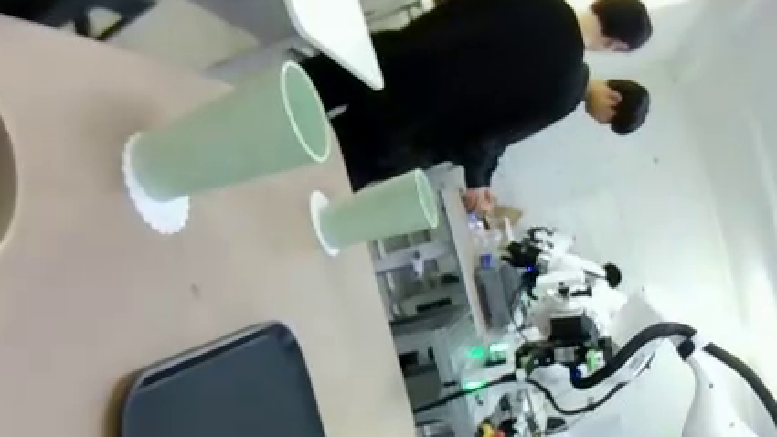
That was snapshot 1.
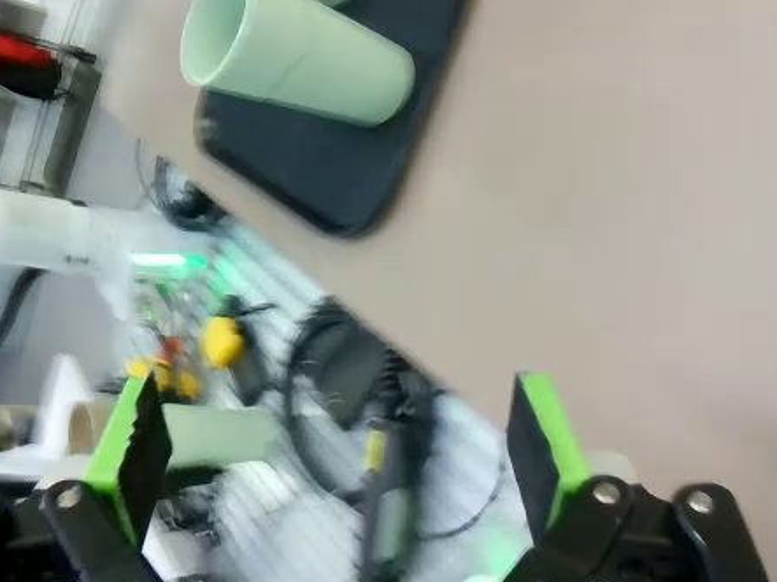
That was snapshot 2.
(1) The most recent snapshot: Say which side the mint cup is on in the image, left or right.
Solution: Left
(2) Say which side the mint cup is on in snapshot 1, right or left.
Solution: Left
